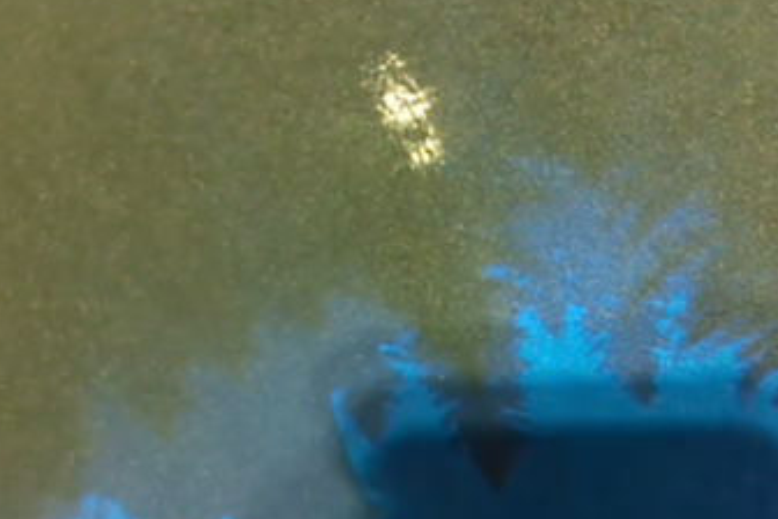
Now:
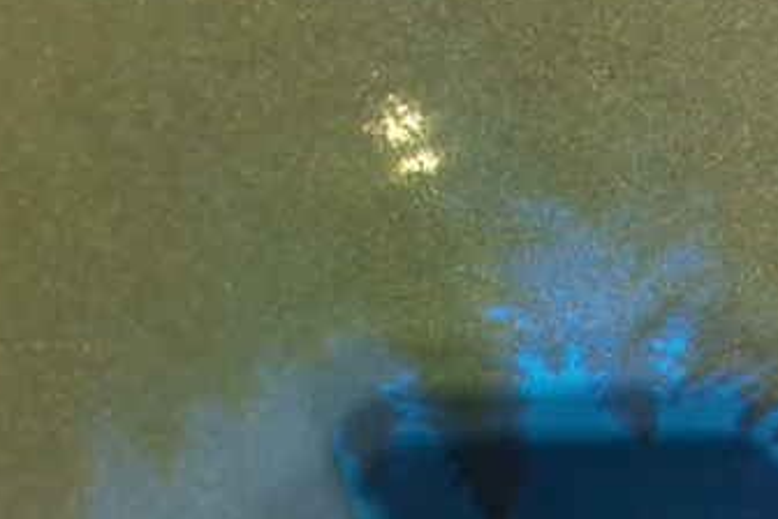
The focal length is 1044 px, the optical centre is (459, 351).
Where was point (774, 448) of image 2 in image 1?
[775, 410]
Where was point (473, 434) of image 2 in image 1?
[472, 395]
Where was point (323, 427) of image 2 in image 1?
[321, 387]
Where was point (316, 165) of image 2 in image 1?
[313, 123]
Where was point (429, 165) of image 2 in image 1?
[427, 122]
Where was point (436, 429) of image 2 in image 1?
[434, 391]
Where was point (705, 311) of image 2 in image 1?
[705, 271]
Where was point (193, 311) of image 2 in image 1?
[190, 271]
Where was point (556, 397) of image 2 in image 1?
[555, 358]
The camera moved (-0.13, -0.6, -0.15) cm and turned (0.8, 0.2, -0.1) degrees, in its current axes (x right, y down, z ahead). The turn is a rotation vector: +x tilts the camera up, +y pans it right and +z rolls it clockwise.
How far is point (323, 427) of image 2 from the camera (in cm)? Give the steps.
Match in image 1: (321, 387)
Lens distortion: small
Without the rotation = (321, 387) rotated by (-0.8, -0.2, 0.1) degrees = (317, 401)
Disparity in y = 401 − 427 = -26 px
Pixels from centre = 401 − 351 = 50 px
Depth = (focal length × move down − pixels from centre × move ahead) / disparity = (1044 × (-0.6) − 50 × (-0.15)) / (-26) = (-626.4 − (-7.5)) / (-26) = -618.9 / (-26) = 23.8 cm
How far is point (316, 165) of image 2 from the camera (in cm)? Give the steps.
Match in image 1: (313, 123)
Lens distortion: small
Without the rotation = (313, 123) rotated by (-0.8, -0.2, 0.1) degrees = (310, 138)
Disparity in y = 138 − 165 = -27 px
Pixels from centre = 138 − 351 = -213 px
Depth = (focal length × move down − pixels from centre × move ahead) / disparity = (1044 × (-0.6) − (-213) × (-0.15)) / (-27) = (-626.4 − 31.95) / (-27) = -658.35 / (-27) = 24.4 cm
